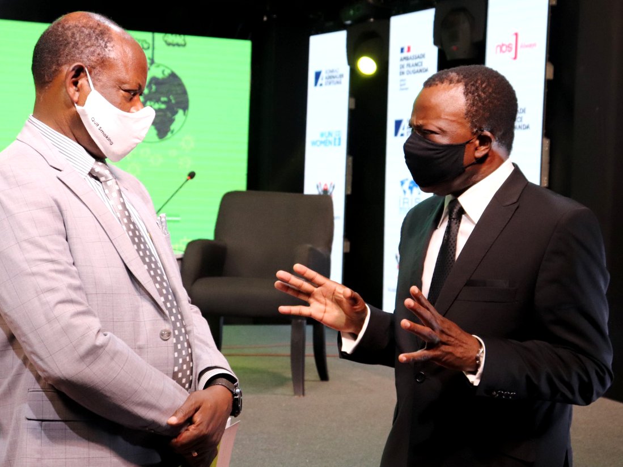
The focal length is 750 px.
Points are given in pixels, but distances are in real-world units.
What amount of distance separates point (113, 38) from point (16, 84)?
609 centimetres

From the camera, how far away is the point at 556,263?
1.46 metres

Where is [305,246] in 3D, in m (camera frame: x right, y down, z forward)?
(-0.03, 0.08, 4.48)

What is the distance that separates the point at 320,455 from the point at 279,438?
0.28 meters

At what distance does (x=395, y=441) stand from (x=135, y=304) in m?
0.63

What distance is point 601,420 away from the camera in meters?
3.98

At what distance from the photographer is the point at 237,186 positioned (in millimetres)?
7599

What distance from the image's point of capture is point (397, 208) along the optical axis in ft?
21.1

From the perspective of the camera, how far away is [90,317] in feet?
4.15

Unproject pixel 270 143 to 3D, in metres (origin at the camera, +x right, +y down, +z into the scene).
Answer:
(-0.41, -0.89, 7.45)

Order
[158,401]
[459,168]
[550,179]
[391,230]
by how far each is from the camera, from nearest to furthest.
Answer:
[158,401], [459,168], [550,179], [391,230]

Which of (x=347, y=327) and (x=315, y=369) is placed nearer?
(x=347, y=327)

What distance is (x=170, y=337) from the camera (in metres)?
1.43

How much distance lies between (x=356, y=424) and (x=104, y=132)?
8.55ft

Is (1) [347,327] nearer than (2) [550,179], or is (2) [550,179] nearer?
(1) [347,327]

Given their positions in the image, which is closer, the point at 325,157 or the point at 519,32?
the point at 519,32

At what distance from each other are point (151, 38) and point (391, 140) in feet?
8.54

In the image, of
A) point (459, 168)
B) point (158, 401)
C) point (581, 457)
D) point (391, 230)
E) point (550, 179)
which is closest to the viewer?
point (158, 401)

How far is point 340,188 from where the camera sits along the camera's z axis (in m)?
6.95

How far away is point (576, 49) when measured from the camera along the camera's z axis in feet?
15.4

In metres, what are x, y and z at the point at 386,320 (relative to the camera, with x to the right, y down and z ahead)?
(0.17, 0.20, 1.70)

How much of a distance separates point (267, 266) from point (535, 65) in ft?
7.30

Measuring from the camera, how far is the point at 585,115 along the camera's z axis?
459 cm
